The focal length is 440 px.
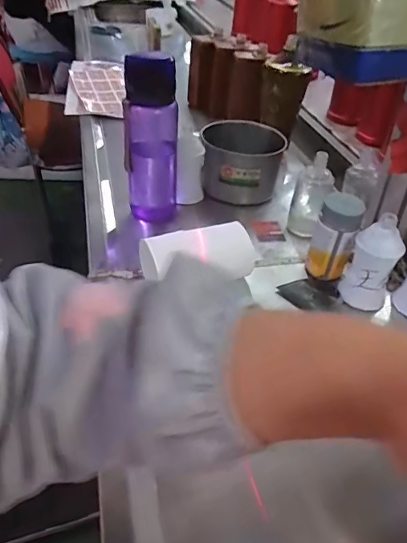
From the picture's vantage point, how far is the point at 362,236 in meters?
0.523

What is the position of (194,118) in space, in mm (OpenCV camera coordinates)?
(-22, -385, 1119)

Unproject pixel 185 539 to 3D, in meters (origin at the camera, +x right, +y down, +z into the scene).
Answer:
(-0.014, 0.214, 0.358)

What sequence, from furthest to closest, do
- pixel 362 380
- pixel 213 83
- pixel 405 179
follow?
pixel 213 83, pixel 405 179, pixel 362 380

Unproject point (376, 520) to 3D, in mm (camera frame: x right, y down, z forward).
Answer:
(145, 208, 370)

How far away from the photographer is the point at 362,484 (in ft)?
1.240

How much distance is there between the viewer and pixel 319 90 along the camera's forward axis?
1.103 meters

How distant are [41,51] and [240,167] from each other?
1889 millimetres

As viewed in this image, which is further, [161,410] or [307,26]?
[307,26]

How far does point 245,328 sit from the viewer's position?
19.8cm

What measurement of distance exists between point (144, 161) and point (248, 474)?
42.9cm

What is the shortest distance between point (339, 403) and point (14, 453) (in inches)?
6.34

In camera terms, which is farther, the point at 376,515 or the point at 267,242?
the point at 267,242

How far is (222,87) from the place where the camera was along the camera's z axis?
1.034 meters

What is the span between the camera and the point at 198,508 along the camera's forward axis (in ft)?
1.193

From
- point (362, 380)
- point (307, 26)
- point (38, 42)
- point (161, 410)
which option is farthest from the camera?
point (38, 42)

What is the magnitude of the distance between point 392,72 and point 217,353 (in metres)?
0.336

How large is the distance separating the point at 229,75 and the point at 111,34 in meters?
0.828

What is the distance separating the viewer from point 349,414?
18.0 cm

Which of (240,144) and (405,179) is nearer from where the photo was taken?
(405,179)

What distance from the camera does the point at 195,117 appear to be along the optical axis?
1.119 meters

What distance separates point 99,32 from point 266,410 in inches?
65.81

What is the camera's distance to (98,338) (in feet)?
0.712
